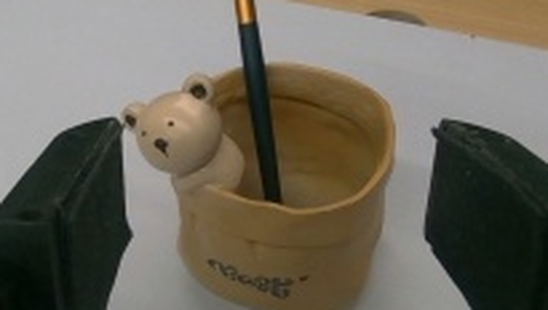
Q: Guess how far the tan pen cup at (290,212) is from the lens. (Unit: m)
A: 0.179 m
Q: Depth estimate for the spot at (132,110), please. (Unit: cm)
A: 18.5 cm
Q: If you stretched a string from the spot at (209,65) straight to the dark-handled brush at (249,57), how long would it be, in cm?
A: 13.7 cm
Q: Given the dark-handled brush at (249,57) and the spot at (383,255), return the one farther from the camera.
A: The spot at (383,255)
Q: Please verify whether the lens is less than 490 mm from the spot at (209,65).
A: Yes
